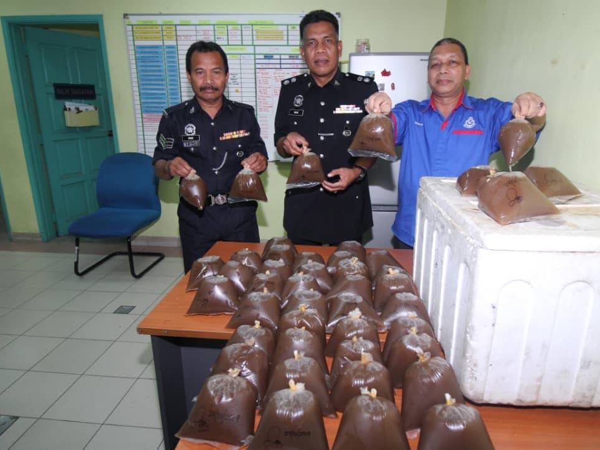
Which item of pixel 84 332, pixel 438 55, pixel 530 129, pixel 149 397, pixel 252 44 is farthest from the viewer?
pixel 252 44

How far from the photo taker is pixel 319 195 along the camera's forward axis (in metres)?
2.22

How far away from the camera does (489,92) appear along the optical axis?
233 cm

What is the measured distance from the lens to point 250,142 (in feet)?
7.83

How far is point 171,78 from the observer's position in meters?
3.85

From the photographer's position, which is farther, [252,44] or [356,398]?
[252,44]

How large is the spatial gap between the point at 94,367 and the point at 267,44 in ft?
9.54

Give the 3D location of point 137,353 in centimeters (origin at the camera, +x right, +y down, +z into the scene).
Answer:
(-98, 78, 248)

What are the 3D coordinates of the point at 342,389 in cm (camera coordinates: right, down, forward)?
(9, 35, 87)

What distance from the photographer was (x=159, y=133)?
2.28 metres

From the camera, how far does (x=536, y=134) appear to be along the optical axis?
5.31 feet

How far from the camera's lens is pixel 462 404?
766 millimetres

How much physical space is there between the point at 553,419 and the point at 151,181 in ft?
11.4

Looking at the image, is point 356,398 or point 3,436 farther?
point 3,436

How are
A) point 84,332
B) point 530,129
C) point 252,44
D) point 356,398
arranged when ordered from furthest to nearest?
1. point 252,44
2. point 84,332
3. point 530,129
4. point 356,398

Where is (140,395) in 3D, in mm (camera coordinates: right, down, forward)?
(-824, 885, 2138)

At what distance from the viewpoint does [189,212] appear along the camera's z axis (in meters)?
2.27

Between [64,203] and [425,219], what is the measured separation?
4.54 meters

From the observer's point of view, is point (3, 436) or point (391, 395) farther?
point (3, 436)

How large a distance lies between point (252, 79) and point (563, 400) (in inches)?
139

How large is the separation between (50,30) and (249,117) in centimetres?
334

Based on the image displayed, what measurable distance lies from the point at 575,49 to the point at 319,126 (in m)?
1.17

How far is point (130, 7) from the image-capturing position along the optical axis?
3.77 meters
